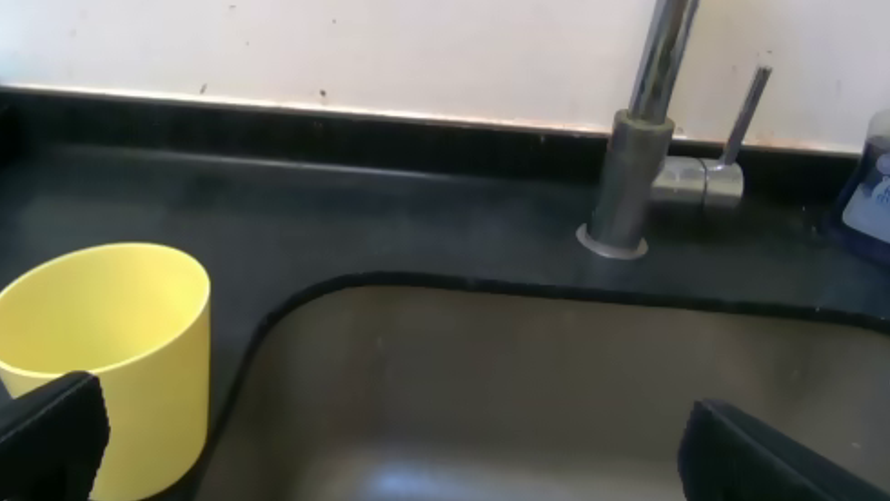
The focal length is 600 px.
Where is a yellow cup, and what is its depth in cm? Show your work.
Position in the image: (102, 313)
Endpoints: (53, 262), (200, 451)
Size in the image = √((200 − 53)² + (451 − 262)²) = 239 px
Real size ≈ 9.9 cm
Distance from the camera = focal length × real size ÷ size in the image = 600 × 9.9 ÷ 239 = 24.9 cm
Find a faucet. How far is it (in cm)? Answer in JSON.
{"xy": [647, 176], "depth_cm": 38.2}
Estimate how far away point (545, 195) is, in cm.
48.2
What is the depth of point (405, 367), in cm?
33.3
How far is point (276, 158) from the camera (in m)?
0.508
